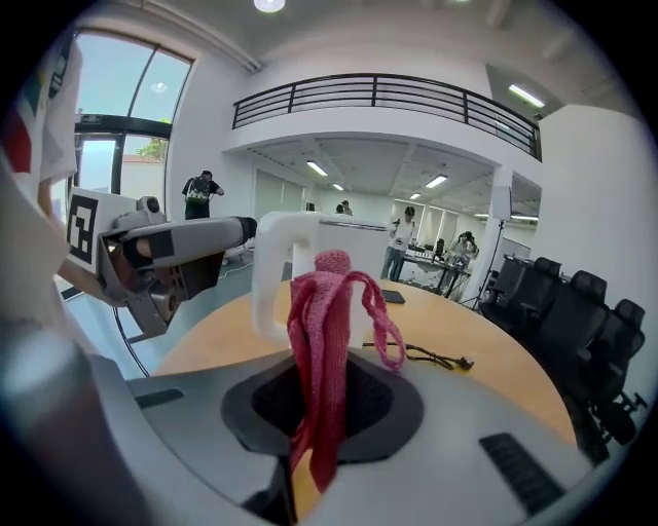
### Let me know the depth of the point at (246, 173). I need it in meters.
3.375 meters

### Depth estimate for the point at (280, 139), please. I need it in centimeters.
227.9 centimeters

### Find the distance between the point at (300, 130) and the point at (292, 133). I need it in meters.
0.156 meters

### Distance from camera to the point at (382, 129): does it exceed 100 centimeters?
Yes

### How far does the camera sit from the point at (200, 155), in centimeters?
215.2 centimeters

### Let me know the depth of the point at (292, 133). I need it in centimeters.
213.6 centimeters

